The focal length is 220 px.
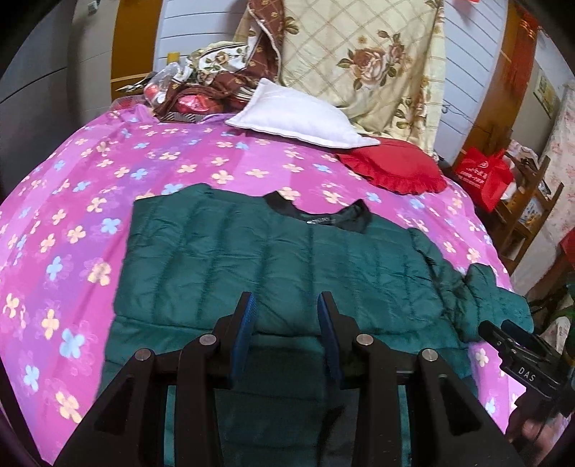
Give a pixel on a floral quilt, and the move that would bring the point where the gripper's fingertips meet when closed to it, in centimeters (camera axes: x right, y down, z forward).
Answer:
(377,61), offset (35.0, -73.3, 45.9)

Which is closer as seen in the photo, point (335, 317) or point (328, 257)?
point (335, 317)

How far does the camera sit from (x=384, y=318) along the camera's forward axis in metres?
0.210

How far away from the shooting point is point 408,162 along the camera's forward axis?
0.546 metres

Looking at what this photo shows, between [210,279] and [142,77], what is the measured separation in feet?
4.113

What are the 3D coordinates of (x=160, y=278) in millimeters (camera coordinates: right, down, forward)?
(-119, 35, 181)

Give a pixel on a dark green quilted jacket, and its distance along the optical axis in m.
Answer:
(288, 251), 0.231 m

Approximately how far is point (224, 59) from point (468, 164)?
4.432ft

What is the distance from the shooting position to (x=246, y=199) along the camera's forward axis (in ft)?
1.047

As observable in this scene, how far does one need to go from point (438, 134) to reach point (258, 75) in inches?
38.14

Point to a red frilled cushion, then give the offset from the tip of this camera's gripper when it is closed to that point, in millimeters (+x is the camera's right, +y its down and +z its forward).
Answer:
(395, 169), offset (289, -227, 388)

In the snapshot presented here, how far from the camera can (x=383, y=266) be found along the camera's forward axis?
10.45 inches

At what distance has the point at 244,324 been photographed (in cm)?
8.9

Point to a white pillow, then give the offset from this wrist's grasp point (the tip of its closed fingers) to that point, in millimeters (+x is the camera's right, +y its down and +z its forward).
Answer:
(298, 118), offset (32, -384, 431)

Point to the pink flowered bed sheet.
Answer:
(90, 201)

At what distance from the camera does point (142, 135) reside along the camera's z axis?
0.478 meters

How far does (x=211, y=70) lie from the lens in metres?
0.624

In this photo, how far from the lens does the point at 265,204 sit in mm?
324

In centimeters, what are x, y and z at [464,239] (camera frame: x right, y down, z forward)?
(48.3, -0.6, 46.2)

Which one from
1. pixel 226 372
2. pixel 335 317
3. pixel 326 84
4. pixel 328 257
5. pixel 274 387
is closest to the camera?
pixel 226 372

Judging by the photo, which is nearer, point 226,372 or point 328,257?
point 226,372

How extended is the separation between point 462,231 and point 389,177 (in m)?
0.276
